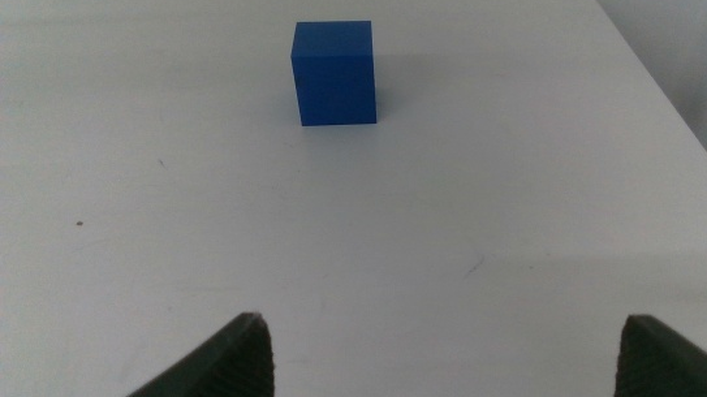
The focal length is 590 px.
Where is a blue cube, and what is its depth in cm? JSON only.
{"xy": [335, 72], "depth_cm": 37.0}
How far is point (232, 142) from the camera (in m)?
0.379
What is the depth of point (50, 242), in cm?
30.6
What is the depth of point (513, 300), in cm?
27.5
